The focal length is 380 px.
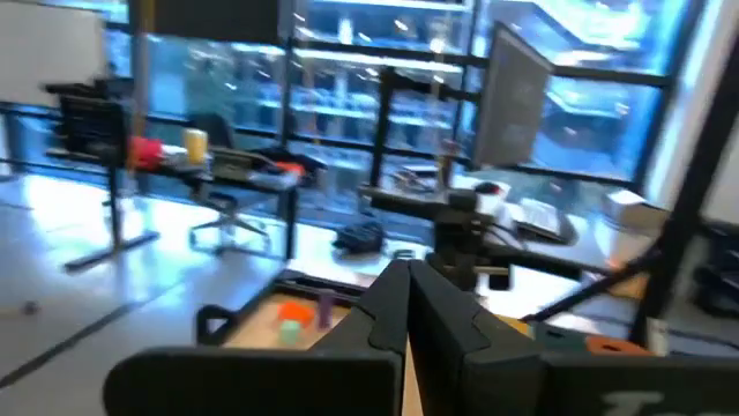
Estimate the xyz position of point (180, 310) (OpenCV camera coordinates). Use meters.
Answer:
(-1.139, 0.585, 2.196)

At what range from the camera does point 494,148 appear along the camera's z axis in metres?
1.118

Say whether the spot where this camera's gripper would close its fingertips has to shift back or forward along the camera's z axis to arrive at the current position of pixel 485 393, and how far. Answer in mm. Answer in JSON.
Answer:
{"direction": "back", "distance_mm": 60}

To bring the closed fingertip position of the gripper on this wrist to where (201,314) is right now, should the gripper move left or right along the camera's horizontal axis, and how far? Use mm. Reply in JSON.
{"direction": "left", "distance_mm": 326}

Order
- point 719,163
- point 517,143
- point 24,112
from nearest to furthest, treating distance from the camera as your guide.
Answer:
point 719,163
point 517,143
point 24,112

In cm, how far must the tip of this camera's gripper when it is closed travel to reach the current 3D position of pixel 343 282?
80.6

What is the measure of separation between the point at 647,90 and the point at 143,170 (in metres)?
3.930

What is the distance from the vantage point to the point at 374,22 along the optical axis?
334.2 centimetres

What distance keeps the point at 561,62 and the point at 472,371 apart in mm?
3813

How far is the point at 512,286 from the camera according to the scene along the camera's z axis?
576 mm

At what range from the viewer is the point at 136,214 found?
139.47 inches

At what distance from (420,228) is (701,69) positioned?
96.25 inches

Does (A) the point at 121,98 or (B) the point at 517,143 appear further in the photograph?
(A) the point at 121,98

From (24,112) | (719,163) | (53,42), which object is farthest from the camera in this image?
(24,112)

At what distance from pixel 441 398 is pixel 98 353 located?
7.425 ft

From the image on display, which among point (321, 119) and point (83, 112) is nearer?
point (83, 112)

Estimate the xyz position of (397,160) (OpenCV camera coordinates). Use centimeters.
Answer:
(23.4, -48.5, 352.3)

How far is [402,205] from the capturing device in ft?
4.157

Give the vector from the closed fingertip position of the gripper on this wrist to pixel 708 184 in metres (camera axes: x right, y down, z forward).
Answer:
(0.535, -0.063, 0.490)

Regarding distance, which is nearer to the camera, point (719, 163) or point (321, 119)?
point (719, 163)

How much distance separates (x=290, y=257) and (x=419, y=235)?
1.359 m

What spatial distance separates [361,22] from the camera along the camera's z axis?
3359 millimetres

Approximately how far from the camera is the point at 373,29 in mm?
3358

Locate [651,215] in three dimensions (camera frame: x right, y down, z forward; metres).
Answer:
(2.272, 0.033, 3.008)

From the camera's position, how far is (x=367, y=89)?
3.485m

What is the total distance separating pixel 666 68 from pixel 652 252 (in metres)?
3.403

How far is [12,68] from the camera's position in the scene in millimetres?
3268
